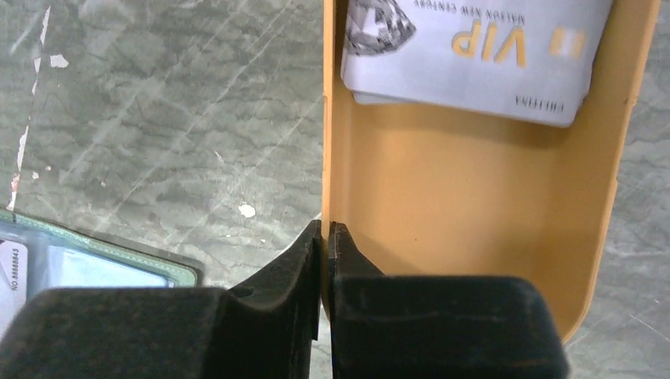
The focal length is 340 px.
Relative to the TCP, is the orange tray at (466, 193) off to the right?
Yep
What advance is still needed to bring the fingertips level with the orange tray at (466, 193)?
2 centimetres
